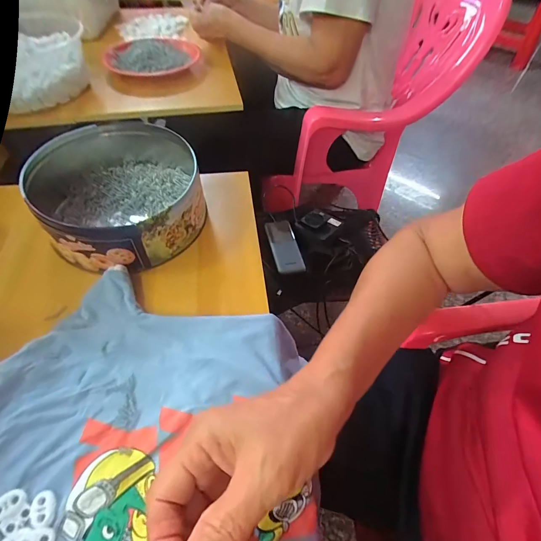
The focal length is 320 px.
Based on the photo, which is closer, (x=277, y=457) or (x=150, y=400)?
(x=277, y=457)

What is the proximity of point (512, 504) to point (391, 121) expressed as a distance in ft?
2.195

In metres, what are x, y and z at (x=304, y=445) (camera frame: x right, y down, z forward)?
(0.019, 0.098, 0.181)

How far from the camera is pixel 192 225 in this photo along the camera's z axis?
0.378m

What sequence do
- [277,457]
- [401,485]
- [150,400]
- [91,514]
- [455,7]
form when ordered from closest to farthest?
[277,457] < [91,514] < [150,400] < [401,485] < [455,7]

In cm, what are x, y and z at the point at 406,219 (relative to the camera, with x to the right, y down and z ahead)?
(48.8, -18.2, 116.1)

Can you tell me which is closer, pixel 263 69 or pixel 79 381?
pixel 79 381

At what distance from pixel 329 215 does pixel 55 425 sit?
1.820ft

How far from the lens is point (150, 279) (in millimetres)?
365

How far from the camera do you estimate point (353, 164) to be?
828mm

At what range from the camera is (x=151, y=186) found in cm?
43.4

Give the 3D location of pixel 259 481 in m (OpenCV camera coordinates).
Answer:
(-0.006, 0.107, 0.165)

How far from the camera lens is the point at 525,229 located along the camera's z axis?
9.15 inches

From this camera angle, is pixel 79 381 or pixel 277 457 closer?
pixel 277 457

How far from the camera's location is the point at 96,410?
0.275 m

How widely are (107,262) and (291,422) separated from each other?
262 mm

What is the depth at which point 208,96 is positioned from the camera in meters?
0.726

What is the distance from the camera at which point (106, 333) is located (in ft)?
1.033

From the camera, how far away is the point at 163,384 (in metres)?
0.290

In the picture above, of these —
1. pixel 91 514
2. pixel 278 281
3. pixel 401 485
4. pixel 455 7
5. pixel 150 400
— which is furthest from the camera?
pixel 455 7

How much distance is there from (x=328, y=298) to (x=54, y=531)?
467 mm

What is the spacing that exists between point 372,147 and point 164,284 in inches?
25.37

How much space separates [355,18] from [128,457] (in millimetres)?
752
